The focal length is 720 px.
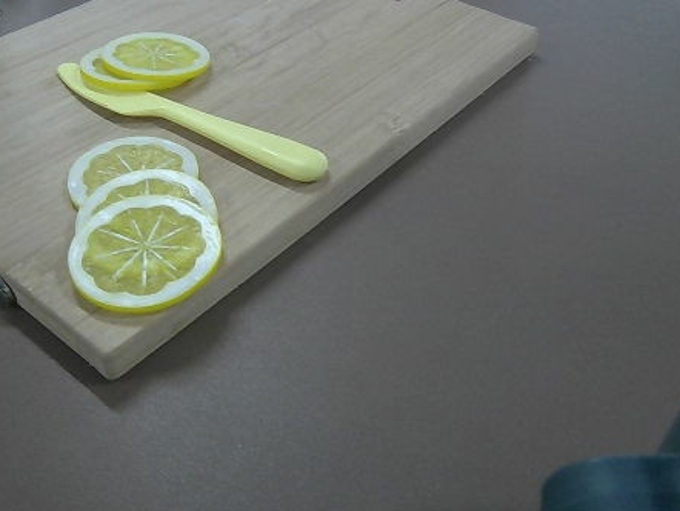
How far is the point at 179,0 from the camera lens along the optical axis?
452 mm

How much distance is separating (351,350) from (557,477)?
0.108 meters

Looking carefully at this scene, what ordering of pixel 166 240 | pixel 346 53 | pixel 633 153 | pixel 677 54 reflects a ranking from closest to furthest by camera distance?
pixel 166 240, pixel 633 153, pixel 346 53, pixel 677 54

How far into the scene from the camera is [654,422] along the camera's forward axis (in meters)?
0.257

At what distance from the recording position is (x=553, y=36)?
463 mm

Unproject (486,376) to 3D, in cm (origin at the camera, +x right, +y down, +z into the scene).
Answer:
(5.5, 4.5, 26.9)

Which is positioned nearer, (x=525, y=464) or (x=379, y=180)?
(x=525, y=464)

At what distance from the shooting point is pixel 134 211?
290mm

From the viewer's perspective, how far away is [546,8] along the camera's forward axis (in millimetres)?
492

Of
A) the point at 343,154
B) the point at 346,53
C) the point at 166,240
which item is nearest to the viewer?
the point at 166,240

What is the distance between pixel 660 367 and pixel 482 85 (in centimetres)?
19.6

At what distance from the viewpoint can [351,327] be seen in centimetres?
28.4

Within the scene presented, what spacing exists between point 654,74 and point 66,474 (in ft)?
1.264

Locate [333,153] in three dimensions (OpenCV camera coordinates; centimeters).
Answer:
(-0.3, -4.9, 33.9)

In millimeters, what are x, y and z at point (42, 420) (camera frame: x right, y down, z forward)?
(-104, 58, 251)

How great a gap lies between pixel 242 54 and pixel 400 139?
0.113 metres

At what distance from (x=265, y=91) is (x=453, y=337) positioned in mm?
174

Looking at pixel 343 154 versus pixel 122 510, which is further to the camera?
pixel 343 154

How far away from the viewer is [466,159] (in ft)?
1.198

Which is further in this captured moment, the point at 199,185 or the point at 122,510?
the point at 199,185

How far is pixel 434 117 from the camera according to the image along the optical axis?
37.4 cm

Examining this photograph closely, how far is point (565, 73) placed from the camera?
430 mm

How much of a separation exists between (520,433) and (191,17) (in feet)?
1.038
